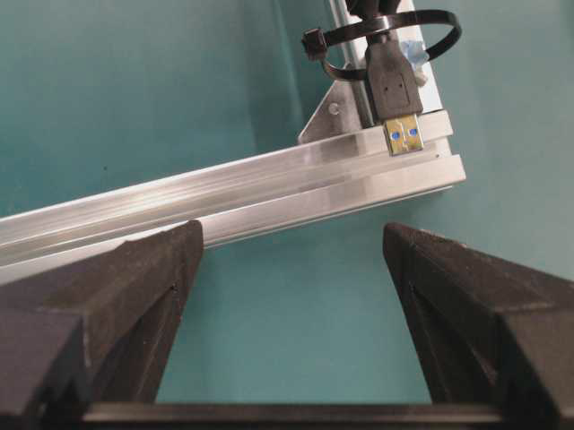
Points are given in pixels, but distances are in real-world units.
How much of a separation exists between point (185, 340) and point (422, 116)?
0.136 m

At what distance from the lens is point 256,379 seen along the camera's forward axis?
242 millimetres

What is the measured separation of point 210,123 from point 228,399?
4.75 inches

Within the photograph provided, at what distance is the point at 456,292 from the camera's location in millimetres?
107

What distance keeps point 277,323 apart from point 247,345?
0.051 feet

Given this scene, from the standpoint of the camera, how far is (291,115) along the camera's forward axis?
0.838 feet

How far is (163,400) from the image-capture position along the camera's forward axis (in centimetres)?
24.1

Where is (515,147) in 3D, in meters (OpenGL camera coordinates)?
(0.106, 0.029, -0.254)

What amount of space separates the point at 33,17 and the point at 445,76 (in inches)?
7.46

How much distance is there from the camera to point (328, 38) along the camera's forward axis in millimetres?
169

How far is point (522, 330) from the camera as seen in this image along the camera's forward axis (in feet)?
0.289

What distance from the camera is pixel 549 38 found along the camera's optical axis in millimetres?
259

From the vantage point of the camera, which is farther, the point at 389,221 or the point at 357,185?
the point at 389,221

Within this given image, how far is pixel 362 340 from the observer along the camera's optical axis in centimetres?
24.4

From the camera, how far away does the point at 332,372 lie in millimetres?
242

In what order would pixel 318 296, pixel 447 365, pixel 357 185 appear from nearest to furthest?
1. pixel 447 365
2. pixel 357 185
3. pixel 318 296

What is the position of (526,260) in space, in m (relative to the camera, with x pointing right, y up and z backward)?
(0.108, -0.021, -0.248)

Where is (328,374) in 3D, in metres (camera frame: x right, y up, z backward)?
(0.022, -0.069, -0.242)

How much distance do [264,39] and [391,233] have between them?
139 millimetres

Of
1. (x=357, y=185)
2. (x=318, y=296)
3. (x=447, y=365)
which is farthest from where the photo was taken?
(x=318, y=296)

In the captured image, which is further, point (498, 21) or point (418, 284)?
point (498, 21)

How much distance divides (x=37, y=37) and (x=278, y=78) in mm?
112

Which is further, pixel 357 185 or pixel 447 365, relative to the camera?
pixel 357 185
